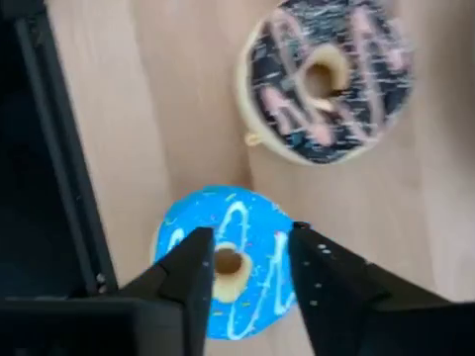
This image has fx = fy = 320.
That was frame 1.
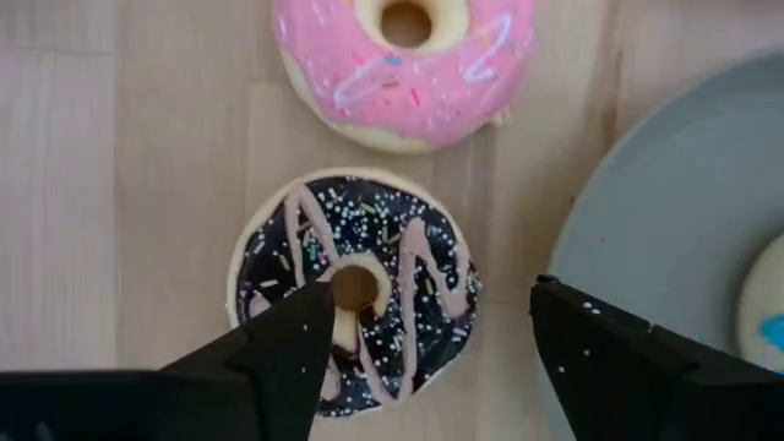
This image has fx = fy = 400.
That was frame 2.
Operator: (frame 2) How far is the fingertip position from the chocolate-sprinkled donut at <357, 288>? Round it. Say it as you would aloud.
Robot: Three centimetres.
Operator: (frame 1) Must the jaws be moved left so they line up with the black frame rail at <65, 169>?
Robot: Yep.
